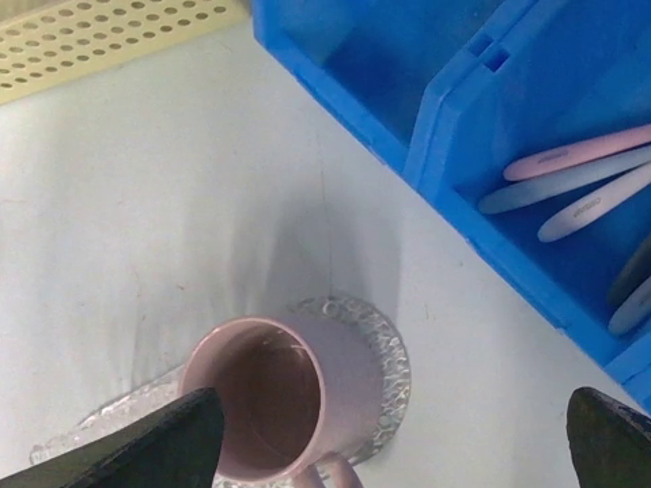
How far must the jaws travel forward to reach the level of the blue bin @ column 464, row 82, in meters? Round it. about 0.18 m
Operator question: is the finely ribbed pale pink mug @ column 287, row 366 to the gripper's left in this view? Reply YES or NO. YES
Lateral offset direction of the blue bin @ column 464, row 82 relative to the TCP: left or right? right
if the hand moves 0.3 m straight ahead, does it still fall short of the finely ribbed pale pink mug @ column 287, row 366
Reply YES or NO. NO
